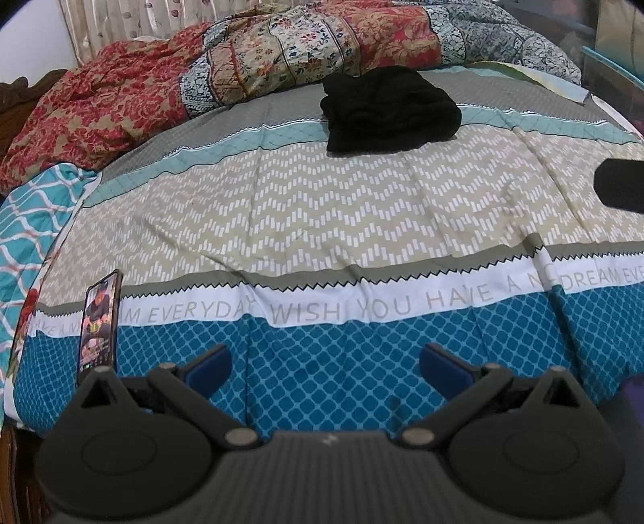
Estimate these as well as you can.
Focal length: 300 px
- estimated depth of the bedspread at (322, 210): 34.3 cm
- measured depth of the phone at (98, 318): 28.5 cm
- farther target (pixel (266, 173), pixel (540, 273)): Pixel (266, 173)
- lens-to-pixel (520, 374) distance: 19.3 cm
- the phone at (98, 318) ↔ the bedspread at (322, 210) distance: 30.8 cm
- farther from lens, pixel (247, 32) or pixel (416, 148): Pixel (247, 32)
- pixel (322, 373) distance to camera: 22.7 cm
